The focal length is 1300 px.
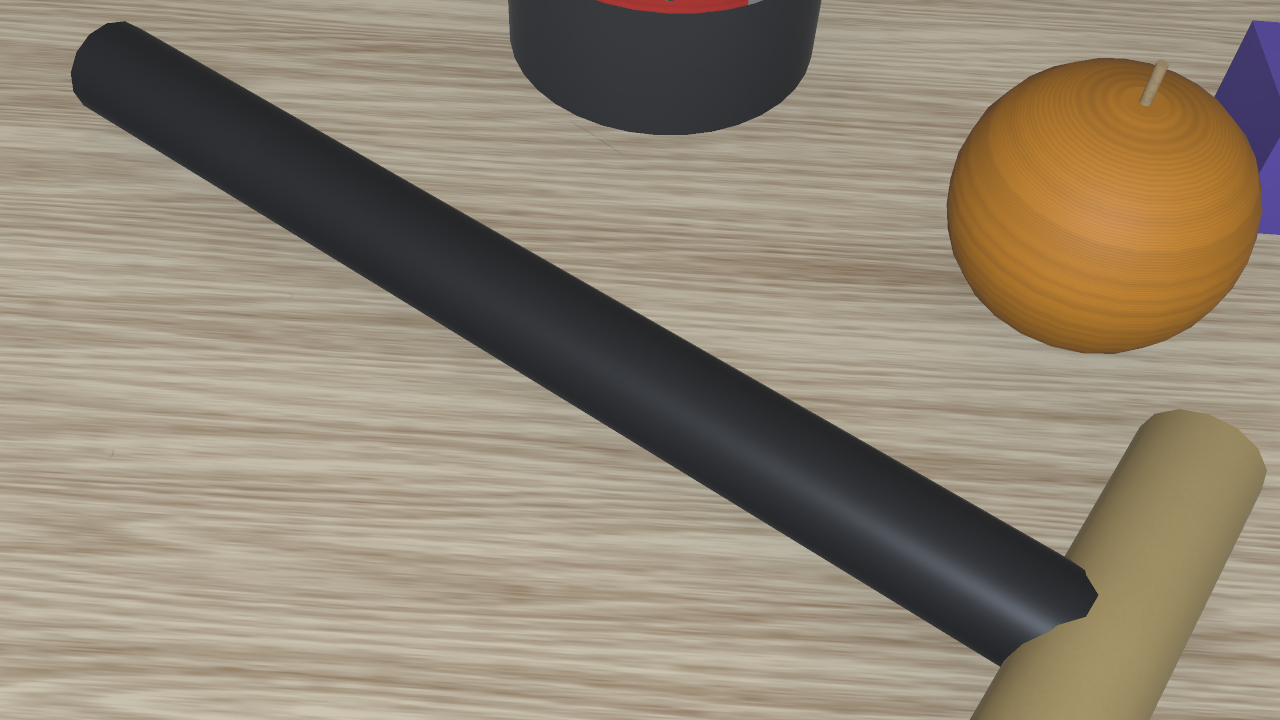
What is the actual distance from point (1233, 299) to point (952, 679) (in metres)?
0.133

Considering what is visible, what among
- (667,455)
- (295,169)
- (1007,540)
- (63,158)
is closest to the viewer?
(1007,540)

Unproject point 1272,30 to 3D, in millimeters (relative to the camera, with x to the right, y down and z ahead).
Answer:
(160, -83, 329)

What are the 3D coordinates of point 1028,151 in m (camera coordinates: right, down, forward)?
(0.082, -0.044, 0.275)

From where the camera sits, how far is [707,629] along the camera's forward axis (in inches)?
10.34

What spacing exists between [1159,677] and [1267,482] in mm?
76

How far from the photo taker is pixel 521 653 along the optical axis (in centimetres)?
25.8

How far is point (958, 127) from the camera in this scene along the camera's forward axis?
35.9 centimetres

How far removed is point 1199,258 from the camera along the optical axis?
0.269 meters

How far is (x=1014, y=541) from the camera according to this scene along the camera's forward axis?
0.818 feet

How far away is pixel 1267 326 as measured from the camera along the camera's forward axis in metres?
0.319

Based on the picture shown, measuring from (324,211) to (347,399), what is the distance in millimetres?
44

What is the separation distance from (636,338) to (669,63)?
0.092 meters

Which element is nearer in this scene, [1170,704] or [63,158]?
[1170,704]

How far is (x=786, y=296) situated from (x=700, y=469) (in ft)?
0.218

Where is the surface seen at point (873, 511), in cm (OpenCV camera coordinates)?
(4.5, 2.9, 25.3)

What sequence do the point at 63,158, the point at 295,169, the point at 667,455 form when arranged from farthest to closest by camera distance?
the point at 63,158, the point at 295,169, the point at 667,455

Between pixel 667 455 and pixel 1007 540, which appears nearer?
pixel 1007 540

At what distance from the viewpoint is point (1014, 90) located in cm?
29.1

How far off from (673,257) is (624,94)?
0.049 metres

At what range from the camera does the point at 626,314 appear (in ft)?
0.923

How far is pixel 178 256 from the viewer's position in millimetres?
318
